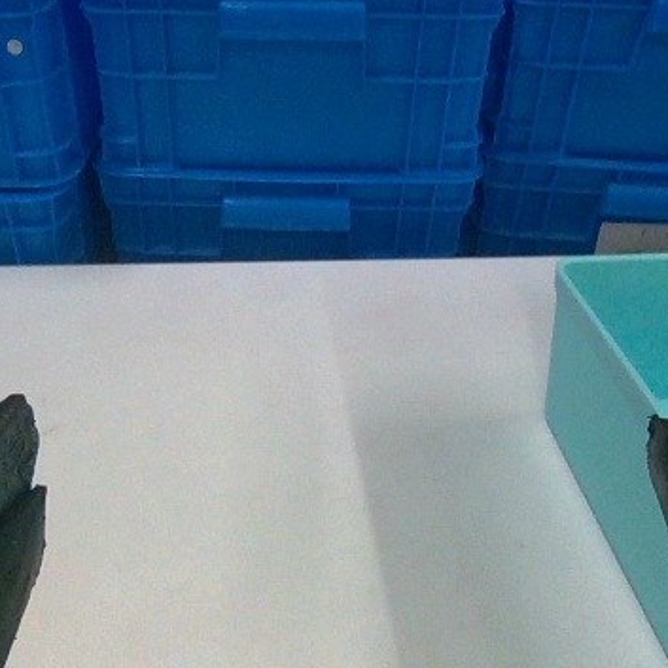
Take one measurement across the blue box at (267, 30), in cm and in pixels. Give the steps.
Real size ~ 28.8 cm
Edge pixels: (92, 28), (490, 34)
Apparent size = sqrt((490 - 92)**2 + (34 - 28)**2) = 398 px
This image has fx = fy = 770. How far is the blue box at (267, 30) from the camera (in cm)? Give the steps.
Distance = focal length * real size / apparent size = 770 * 28.8 / 398 = 55.7 cm
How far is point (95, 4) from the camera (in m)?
0.543
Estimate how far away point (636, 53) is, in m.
0.595
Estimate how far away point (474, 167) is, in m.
0.616
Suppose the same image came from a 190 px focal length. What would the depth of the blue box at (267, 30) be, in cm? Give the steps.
Distance = focal length * real size / apparent size = 190 * 28.8 / 398 = 13.7 cm
